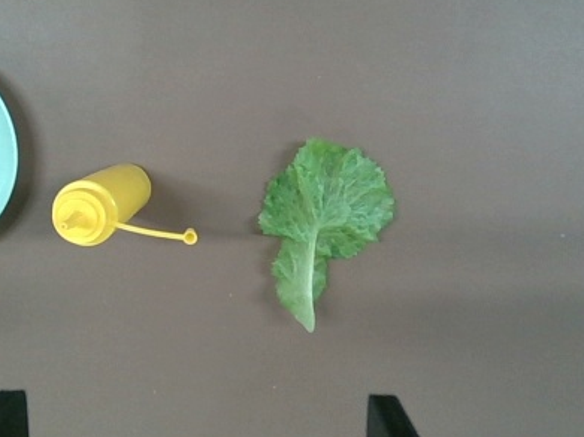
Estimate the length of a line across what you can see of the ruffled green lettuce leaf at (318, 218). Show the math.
True size: about 14.3 cm
Endpoints: (275, 280), (363, 155)
Size in the image = sqrt((363 - 275)^2 + (280 - 155)^2) = 153 px
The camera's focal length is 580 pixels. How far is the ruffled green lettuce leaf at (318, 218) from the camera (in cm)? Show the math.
Depth = focal length * true size / size in the image = 580 * 14.3 / 153 = 54.2 cm
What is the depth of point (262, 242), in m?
0.558
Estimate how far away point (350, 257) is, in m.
0.557
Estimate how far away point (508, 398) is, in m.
0.577
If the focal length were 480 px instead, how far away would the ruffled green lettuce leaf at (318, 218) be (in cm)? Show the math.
Depth = focal length * true size / size in the image = 480 * 14.3 / 153 = 44.9 cm
